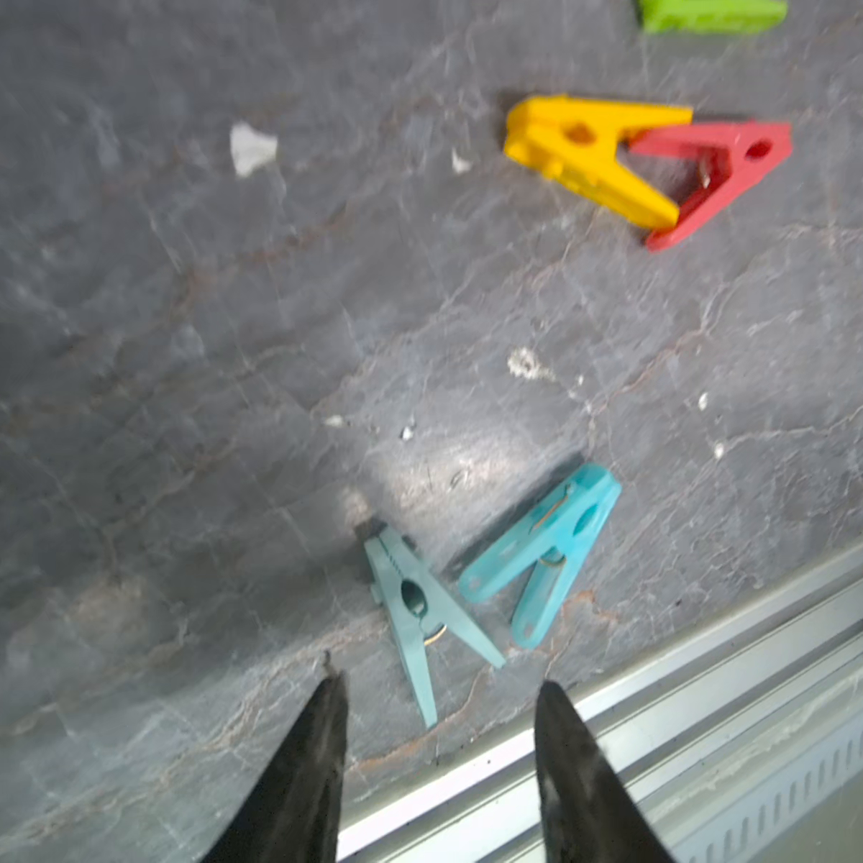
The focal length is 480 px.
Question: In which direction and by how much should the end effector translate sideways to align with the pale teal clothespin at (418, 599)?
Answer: 0.5 centimetres left.

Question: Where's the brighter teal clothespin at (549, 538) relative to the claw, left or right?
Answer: Right.

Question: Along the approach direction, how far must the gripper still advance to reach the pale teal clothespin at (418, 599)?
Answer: 3.4 centimetres.

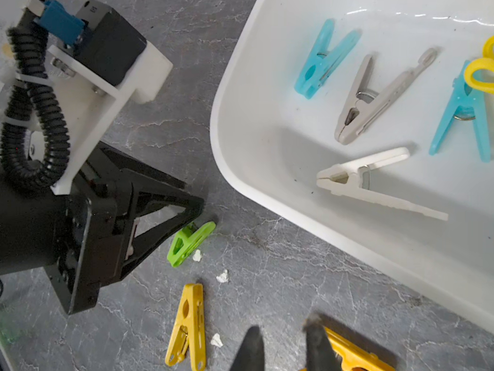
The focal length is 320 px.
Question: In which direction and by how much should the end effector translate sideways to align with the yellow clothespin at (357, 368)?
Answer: 4.4 centimetres right.

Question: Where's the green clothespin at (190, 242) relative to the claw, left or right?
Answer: Left.

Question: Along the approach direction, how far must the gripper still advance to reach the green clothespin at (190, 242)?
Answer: 13.4 centimetres.

